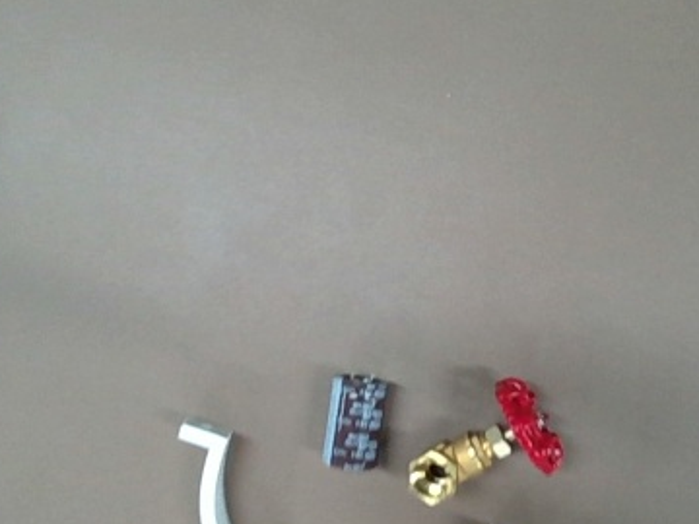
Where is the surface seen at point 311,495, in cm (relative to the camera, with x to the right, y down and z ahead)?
(-2.1, 13.0, 40.8)

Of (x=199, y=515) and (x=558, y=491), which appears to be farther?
(x=199, y=515)

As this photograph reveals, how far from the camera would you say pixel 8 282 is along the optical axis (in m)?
0.434

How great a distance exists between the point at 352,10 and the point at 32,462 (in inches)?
12.18

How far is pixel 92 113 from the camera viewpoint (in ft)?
1.411

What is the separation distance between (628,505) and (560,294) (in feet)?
0.391

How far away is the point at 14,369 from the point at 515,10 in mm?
339

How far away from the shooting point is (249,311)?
1.364 feet

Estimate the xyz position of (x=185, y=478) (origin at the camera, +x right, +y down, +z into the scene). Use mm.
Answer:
(-92, 122, 417)

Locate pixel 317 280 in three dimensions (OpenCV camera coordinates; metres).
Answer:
(-0.017, 0.011, 0.411)

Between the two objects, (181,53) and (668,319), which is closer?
(668,319)

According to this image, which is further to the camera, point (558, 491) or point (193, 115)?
point (193, 115)

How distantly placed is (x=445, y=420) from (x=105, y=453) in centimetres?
19.3

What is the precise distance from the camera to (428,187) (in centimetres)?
40.5

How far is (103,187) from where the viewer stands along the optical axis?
42.8cm

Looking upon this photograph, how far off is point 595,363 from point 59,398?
0.979 feet

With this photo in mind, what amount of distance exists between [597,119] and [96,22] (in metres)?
0.276

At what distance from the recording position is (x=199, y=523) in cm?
41.5

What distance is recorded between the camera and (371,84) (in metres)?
0.411

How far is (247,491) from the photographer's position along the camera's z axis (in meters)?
0.413

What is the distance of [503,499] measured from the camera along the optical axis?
39.4 cm
